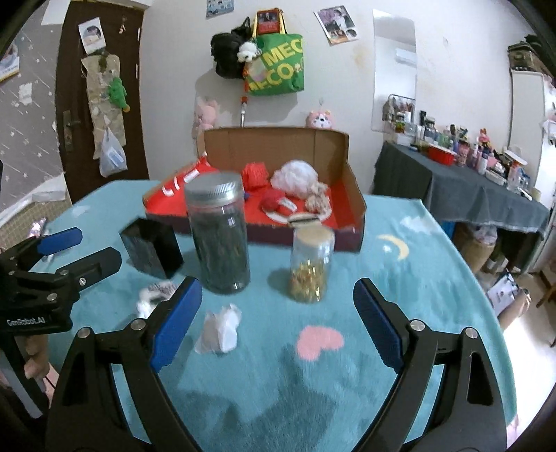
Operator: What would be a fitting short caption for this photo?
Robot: Robot gripper over a cluttered blue table
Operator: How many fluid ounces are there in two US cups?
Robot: 16 fluid ounces
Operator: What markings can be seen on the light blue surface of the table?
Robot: It has scattered pale patches, including a pinkish one.
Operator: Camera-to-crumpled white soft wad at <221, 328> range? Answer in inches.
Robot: ~6.4 inches
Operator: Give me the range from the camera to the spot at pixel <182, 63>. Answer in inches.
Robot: ~44.1 inches
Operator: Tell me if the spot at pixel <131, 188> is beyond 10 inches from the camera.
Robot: Yep
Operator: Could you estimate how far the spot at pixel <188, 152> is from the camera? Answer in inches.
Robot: ~57.9 inches
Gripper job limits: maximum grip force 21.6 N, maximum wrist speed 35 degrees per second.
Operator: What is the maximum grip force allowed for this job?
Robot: The maximum grip force allowed is 21.6 N.
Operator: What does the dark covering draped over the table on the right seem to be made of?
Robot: Cloth
